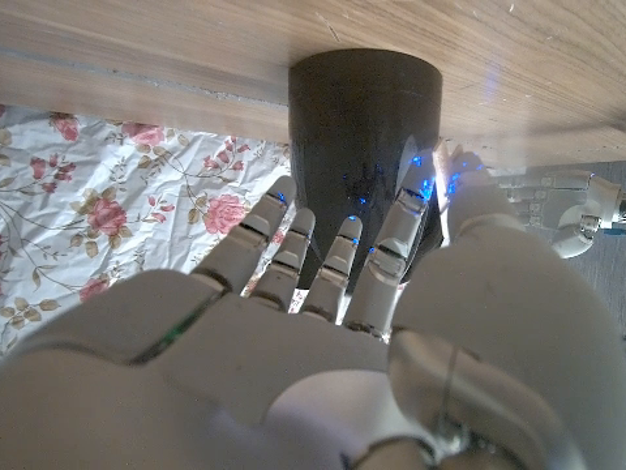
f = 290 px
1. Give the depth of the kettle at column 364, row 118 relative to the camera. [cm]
24.1
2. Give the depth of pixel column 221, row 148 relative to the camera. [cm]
63.3
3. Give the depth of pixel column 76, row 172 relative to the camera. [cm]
55.4
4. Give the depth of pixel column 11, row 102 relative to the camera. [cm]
48.8
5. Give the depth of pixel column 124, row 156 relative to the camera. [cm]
57.3
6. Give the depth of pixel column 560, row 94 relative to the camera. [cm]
28.4
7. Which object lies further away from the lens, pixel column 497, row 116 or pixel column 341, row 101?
pixel column 497, row 116
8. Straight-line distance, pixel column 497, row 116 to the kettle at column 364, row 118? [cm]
25.5
